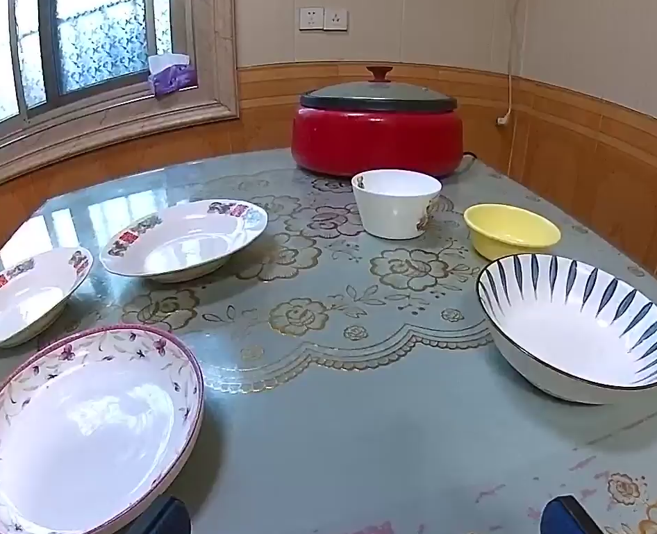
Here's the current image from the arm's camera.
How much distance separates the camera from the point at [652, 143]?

Depth: 101 cm.

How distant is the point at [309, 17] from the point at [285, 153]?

They're about 78 cm apart.

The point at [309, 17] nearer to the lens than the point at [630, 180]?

no

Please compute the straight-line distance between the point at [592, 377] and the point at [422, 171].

Straight line: 48 cm.

